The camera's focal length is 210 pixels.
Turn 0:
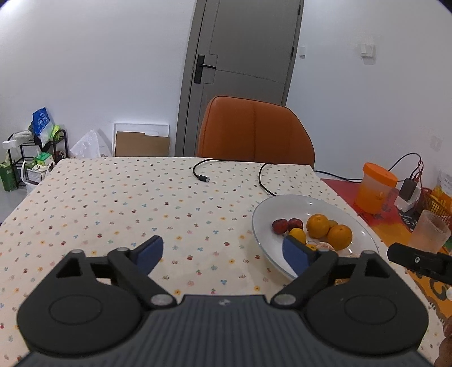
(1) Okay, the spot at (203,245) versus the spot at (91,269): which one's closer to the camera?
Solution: the spot at (91,269)
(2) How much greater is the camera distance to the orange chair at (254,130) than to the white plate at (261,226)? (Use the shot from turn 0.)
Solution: 442 mm
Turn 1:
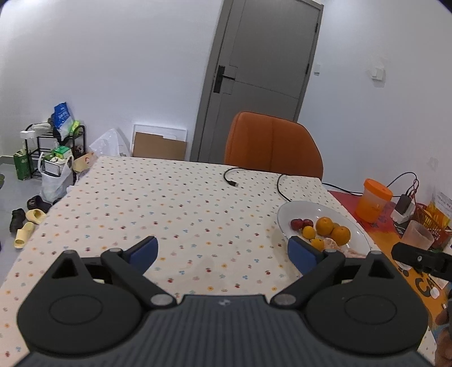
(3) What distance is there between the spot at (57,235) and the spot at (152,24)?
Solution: 1740 mm
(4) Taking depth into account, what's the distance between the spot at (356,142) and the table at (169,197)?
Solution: 1196 mm
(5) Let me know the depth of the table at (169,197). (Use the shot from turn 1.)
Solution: 420 mm
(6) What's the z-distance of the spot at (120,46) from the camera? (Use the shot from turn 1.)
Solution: 1274 mm
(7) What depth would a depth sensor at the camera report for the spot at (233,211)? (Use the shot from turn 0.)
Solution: 355 mm
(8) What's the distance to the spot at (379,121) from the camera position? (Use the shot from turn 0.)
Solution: 799 mm
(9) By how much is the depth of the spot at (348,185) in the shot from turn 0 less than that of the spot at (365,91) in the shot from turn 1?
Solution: 415 mm
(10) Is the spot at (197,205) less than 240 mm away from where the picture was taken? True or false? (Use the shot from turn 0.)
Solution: false
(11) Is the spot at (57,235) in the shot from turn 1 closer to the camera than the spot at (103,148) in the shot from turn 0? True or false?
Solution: true
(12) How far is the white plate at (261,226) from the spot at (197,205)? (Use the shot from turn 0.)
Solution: 118 mm
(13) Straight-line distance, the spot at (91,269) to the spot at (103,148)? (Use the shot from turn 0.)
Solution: 1600 mm
